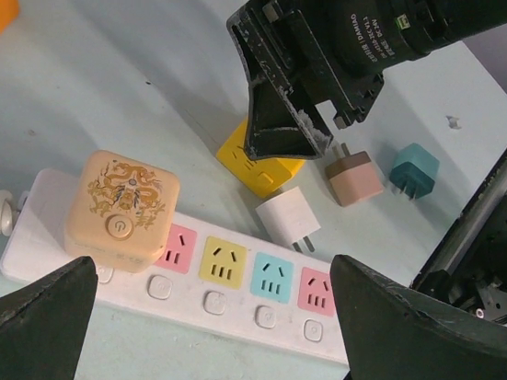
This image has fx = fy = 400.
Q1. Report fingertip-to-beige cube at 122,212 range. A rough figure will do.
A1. ~9 cm

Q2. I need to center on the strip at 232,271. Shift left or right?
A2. right

